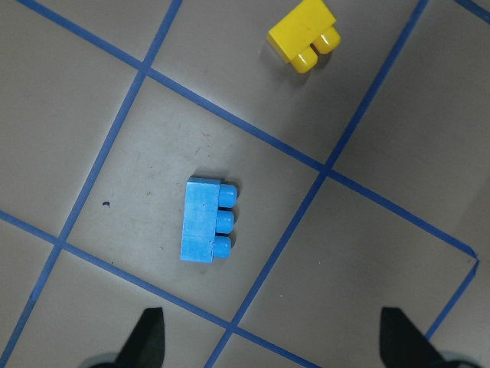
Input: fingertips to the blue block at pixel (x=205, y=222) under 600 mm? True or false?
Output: true
